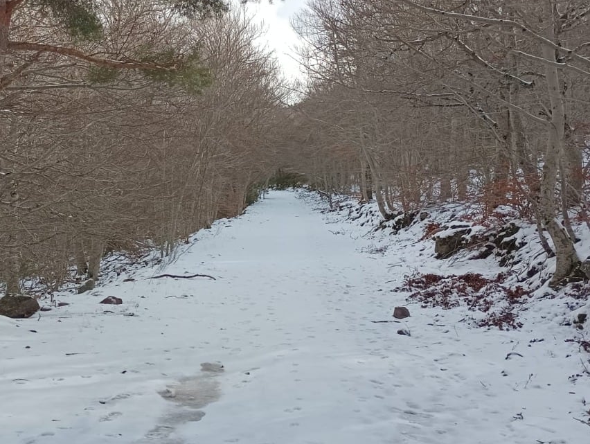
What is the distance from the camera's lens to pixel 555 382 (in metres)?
5.63

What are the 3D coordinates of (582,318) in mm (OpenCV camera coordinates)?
(3215, 1077, 7208)

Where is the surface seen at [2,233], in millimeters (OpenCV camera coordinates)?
(-5539, 211, 10837)

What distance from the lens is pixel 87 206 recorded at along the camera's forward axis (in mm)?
11329

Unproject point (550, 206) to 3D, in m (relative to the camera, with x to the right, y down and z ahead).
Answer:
(3.55, -0.23, 8.82)

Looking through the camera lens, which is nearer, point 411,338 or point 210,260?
point 411,338

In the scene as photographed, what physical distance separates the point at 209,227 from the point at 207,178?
6602 mm

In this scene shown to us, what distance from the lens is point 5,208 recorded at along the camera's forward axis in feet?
35.0

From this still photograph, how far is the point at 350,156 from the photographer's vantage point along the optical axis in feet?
102

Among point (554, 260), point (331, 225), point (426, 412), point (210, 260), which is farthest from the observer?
point (331, 225)

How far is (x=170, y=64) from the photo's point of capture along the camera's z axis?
6.96 m

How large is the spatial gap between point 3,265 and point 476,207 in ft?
37.8

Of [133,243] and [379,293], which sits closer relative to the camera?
[379,293]

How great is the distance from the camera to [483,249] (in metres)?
12.4

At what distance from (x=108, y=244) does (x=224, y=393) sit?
31.6 ft

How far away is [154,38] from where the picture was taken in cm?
859

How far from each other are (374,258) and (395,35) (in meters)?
8.73

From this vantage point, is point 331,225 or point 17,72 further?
point 331,225

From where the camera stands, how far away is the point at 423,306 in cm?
934

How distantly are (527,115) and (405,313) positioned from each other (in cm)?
314

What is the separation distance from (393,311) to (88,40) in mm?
5573

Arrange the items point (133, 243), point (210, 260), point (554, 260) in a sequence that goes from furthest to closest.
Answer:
point (210, 260) → point (133, 243) → point (554, 260)

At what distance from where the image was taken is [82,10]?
7342 millimetres
